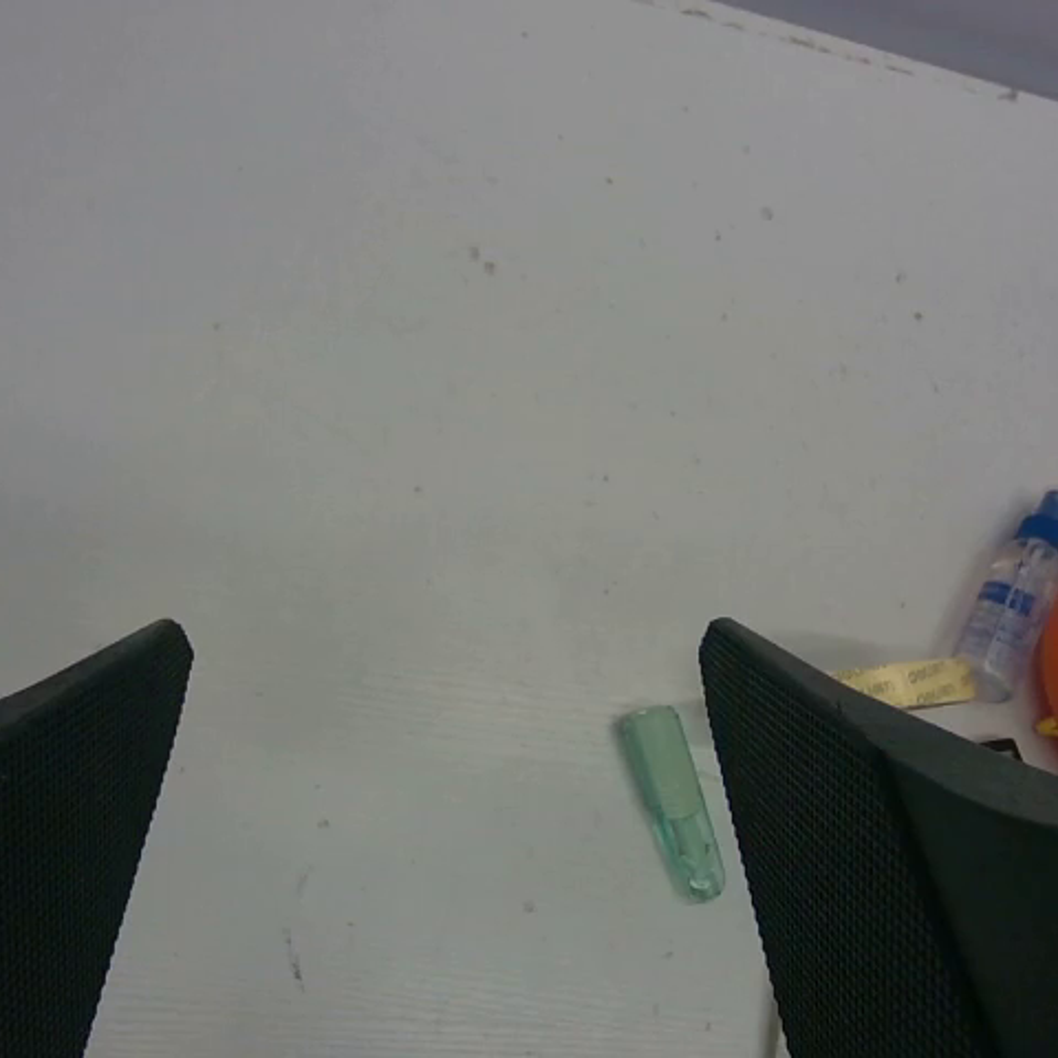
the green marker actual length: 8.6 centimeters
breadth of the green marker: 2.7 centimeters
distance from camera to the green marker: 37.5 centimeters
